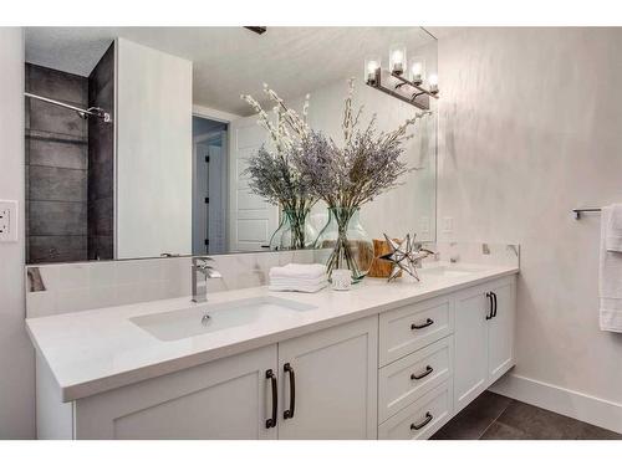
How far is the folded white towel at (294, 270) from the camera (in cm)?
149.6
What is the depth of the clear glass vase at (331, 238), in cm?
175.2
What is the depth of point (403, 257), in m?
1.786
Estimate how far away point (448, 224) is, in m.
2.475
